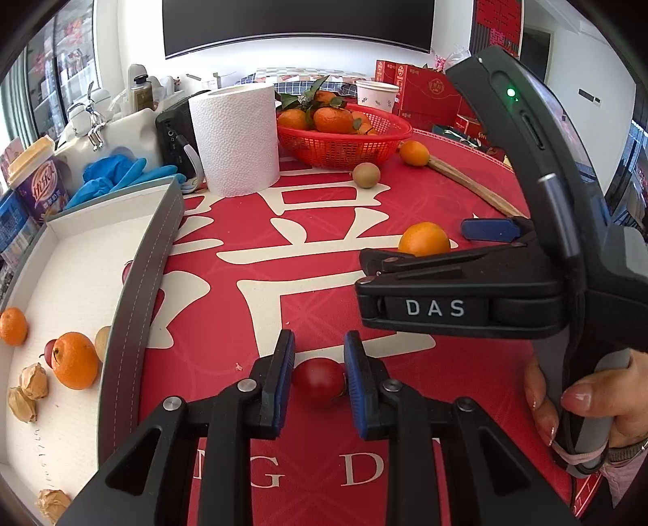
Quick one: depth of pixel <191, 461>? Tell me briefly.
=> Around 5.4 cm.
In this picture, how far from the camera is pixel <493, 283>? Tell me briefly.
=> About 6.6 cm from the camera.
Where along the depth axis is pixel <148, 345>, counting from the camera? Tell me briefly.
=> Close to 12.1 cm.
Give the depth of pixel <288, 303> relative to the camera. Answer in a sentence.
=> I'd estimate 14.4 cm.
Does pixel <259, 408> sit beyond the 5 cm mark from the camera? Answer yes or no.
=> yes
